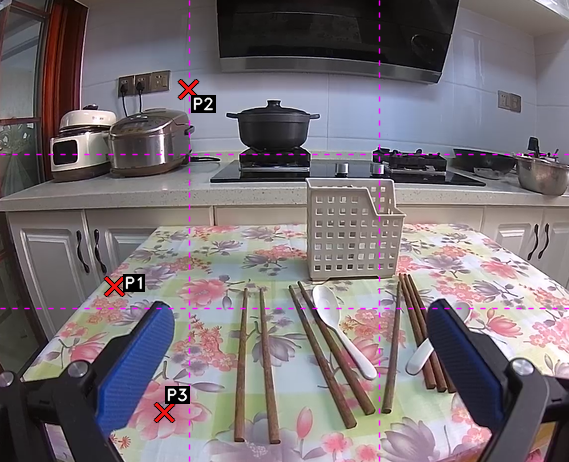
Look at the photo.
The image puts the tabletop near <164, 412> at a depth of 23.2 cm.
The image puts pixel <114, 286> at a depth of 44.5 cm.
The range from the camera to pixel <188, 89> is 115.2 cm.
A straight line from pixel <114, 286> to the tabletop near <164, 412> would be 28.0 cm long.
